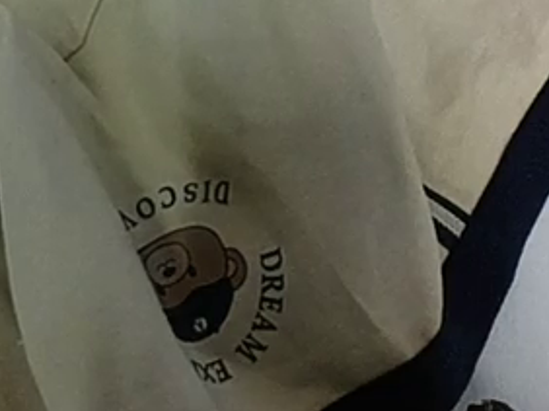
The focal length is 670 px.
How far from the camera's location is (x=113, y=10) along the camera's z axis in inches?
5.26

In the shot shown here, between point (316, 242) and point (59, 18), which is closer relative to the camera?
point (316, 242)

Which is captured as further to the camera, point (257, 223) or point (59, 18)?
point (59, 18)

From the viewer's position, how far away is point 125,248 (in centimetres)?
9.5

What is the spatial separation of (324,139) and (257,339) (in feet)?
0.121

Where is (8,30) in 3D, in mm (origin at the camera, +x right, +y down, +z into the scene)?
(-45, -29, 104)

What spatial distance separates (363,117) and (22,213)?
0.061 m

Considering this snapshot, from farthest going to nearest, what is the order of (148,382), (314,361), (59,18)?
(59,18)
(314,361)
(148,382)

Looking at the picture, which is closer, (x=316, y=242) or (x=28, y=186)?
(x=28, y=186)

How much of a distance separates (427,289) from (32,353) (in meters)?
0.066

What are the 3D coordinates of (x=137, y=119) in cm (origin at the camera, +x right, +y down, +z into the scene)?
(-2.6, -1.6, 12.7)

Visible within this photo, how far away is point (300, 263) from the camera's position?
11.6cm

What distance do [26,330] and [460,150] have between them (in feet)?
0.309

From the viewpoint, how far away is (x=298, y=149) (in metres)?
0.119

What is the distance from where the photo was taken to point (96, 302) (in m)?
0.089

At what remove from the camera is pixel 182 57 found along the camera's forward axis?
0.412ft

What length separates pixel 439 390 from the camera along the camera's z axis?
0.376ft

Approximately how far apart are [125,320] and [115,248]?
1.1cm

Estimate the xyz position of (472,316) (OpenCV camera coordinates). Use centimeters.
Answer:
(3.8, 2.2, 12.5)

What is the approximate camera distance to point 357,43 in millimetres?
120

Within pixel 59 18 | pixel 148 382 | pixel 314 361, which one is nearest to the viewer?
pixel 148 382

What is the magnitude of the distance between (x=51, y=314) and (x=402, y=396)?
0.061 m

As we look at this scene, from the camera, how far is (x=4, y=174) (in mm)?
94
